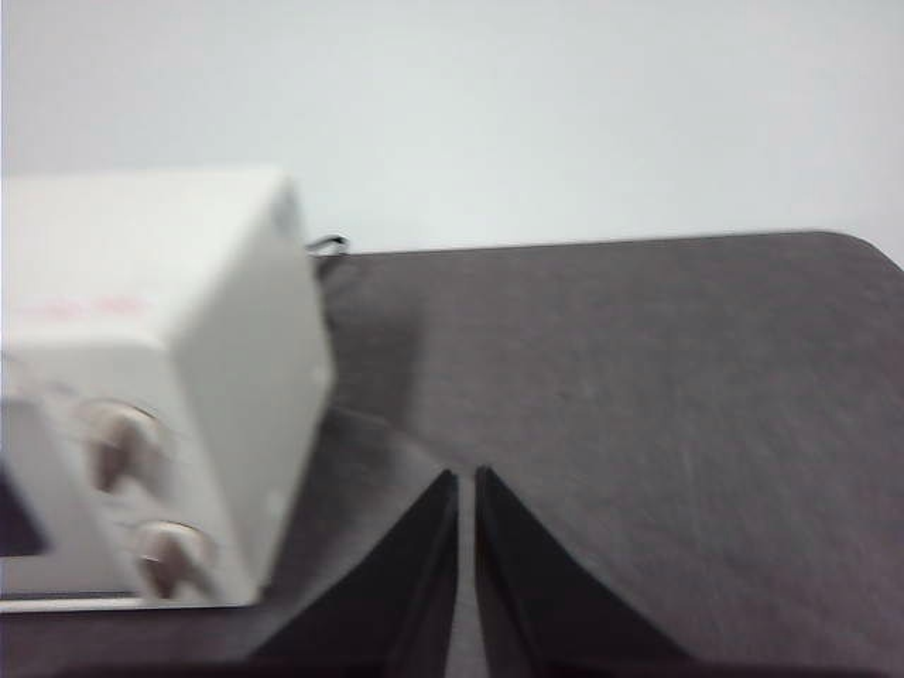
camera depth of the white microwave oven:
25.9 centimeters
